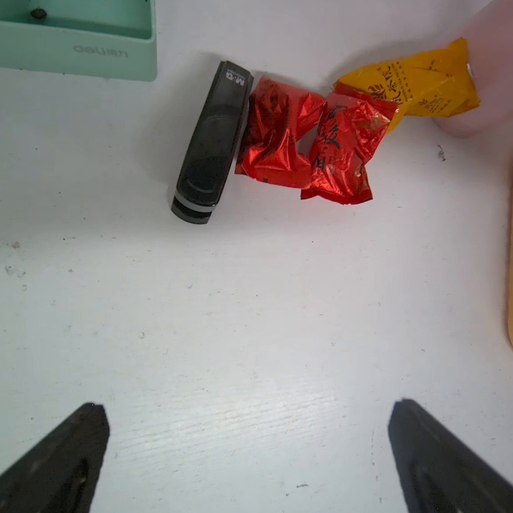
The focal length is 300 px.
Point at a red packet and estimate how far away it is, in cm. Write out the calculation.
Location: (287, 109)
Endpoints: (271, 183), (291, 86)
Apparent span = sqrt((291 - 271)^2 + (183 - 86)^2) = 99 px
Real span: about 6.7 cm
Depth = focal length * real span / apparent span = 300 * 6.7 / 99 = 20.3 cm
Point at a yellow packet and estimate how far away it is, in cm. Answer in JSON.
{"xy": [427, 82], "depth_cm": 23.5}
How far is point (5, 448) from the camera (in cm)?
19.0
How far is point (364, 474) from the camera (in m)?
0.26
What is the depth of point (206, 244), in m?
0.23
